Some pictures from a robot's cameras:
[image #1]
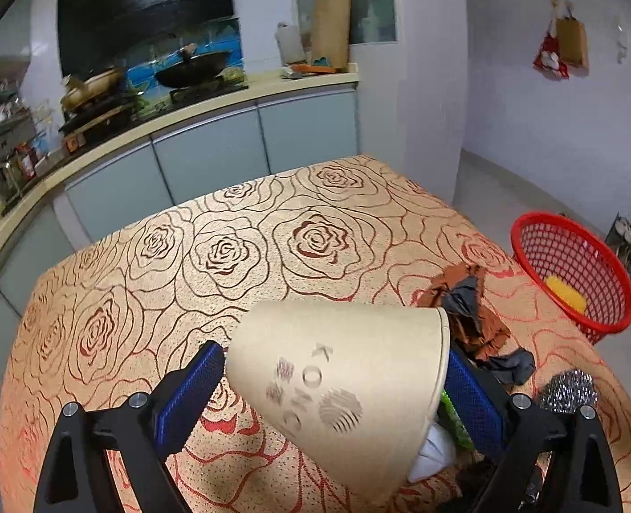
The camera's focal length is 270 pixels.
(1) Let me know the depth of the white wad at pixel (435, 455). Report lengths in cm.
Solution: ~9.7 cm
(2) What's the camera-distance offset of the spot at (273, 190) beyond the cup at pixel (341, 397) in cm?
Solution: ~28.6 cm
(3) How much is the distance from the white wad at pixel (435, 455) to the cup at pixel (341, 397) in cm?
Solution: ~6.7 cm
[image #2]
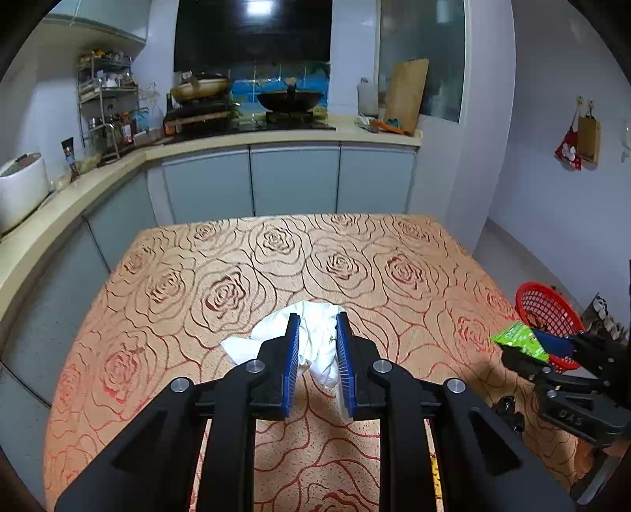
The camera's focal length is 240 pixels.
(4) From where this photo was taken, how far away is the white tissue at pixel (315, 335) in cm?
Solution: ~12.5 cm
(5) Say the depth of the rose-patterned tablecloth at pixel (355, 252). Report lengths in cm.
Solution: ~38.4 cm
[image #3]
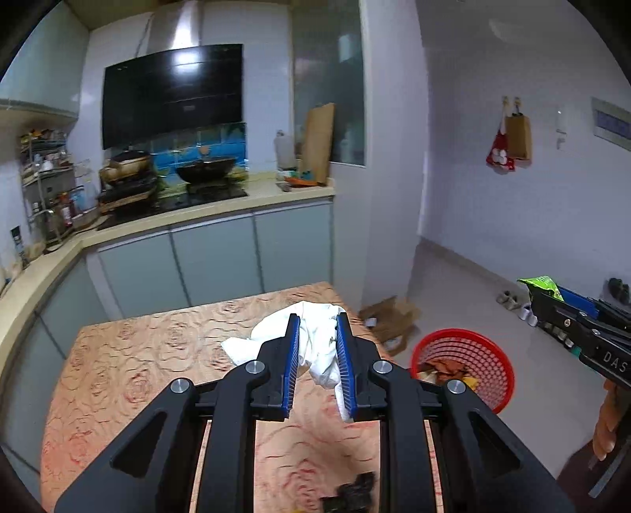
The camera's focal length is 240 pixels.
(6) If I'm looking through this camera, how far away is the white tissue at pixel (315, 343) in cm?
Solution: ~12.8 cm
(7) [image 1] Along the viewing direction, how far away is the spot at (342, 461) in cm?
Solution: ~8.2 cm
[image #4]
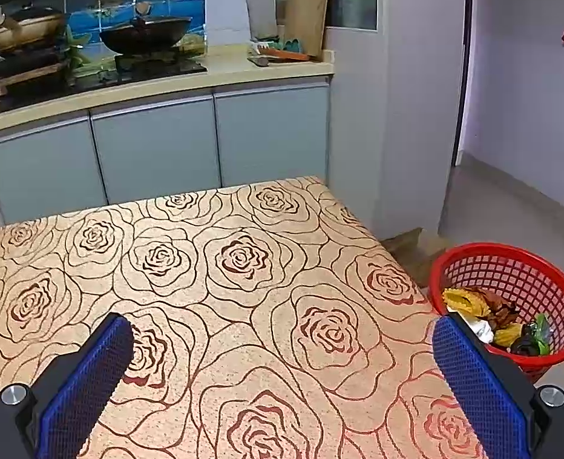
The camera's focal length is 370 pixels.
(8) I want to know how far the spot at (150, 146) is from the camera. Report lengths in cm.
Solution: ~101.9 cm
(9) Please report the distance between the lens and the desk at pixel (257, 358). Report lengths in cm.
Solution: ~30.9 cm
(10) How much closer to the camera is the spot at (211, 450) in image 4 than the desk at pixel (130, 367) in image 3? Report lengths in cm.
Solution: 8.2 cm
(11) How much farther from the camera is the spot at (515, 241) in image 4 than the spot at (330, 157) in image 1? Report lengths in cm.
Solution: 55.1 cm
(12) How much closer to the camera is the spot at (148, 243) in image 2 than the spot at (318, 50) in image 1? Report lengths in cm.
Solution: 51.1 cm
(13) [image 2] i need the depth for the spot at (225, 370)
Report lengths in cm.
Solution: ~21.6 cm
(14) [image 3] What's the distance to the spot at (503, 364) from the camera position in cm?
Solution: ~32.4 cm
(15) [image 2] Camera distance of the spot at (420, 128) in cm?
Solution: ~91.8 cm
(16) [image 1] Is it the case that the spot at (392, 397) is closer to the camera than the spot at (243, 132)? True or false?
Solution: true
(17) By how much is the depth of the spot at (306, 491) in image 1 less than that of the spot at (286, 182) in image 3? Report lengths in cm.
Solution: 108.6 cm
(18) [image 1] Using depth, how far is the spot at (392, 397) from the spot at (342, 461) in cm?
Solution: ~3.4 cm
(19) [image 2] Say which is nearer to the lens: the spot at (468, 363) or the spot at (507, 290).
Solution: the spot at (468, 363)
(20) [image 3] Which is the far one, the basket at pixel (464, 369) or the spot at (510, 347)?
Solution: the spot at (510, 347)
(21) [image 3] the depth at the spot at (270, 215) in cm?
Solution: ~102.9 cm
